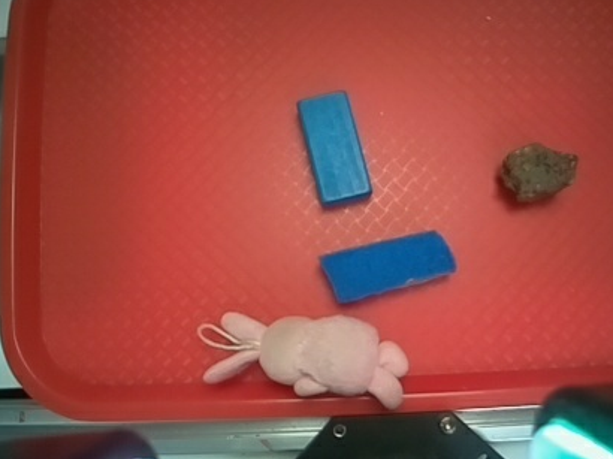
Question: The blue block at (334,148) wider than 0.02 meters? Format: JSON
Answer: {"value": true}

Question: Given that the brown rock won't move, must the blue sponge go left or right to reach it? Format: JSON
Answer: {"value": "right"}

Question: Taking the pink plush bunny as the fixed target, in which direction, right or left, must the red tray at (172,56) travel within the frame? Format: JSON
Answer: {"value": "right"}

